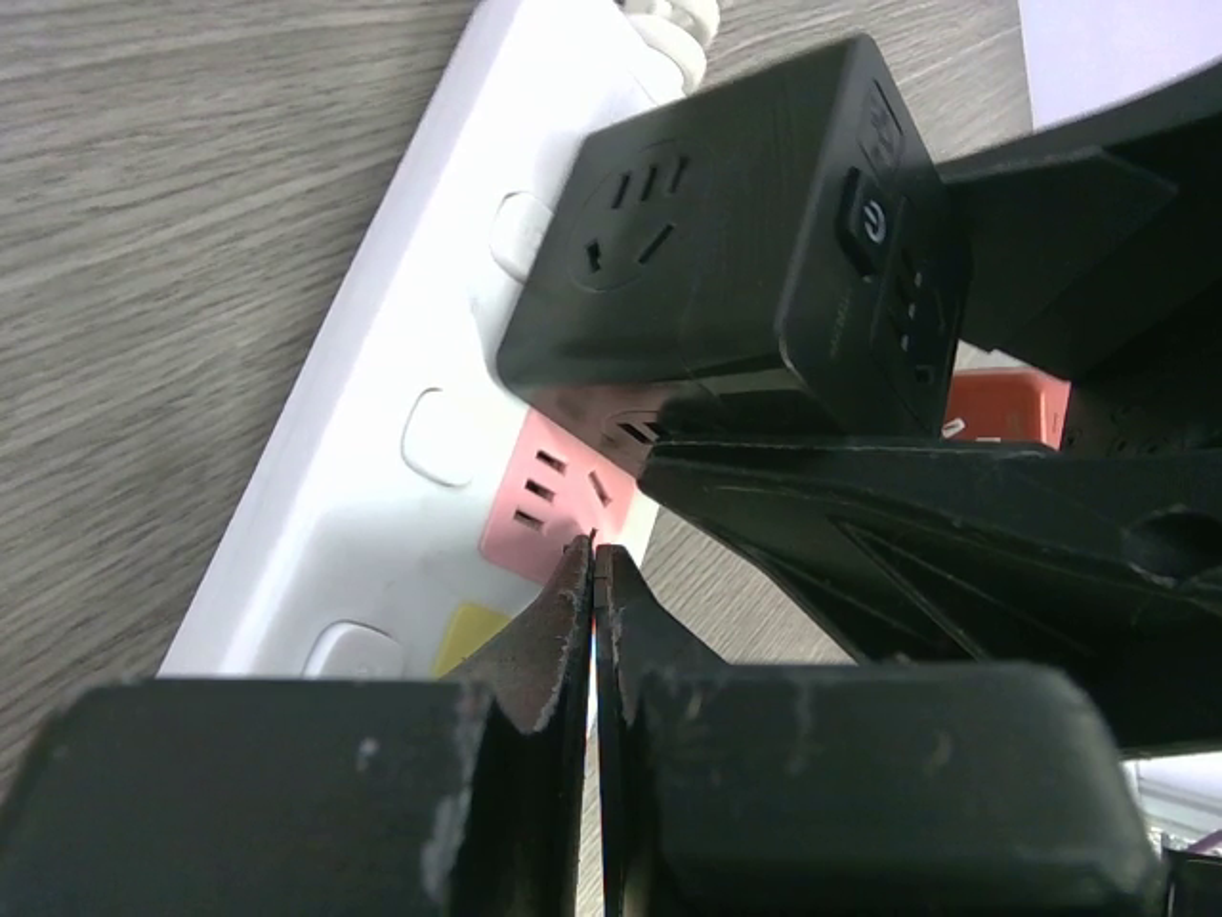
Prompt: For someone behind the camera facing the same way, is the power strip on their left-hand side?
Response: yes

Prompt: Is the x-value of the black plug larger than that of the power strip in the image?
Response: yes

